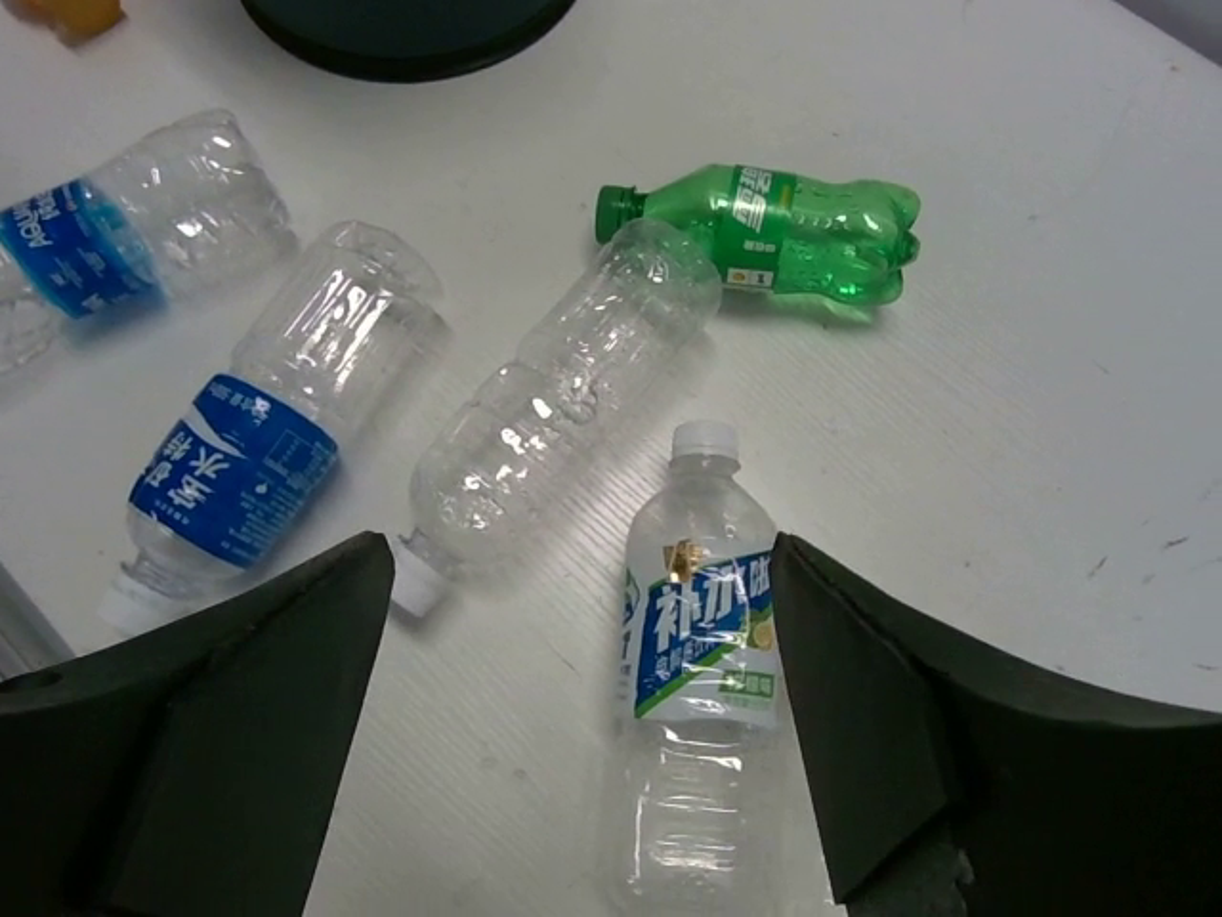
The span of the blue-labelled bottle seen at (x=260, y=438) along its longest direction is two hundred nine millimetres.
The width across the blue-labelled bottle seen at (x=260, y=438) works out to sixty-four millimetres.
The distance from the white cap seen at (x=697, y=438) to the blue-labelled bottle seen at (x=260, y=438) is one hundred eighty-nine millimetres.
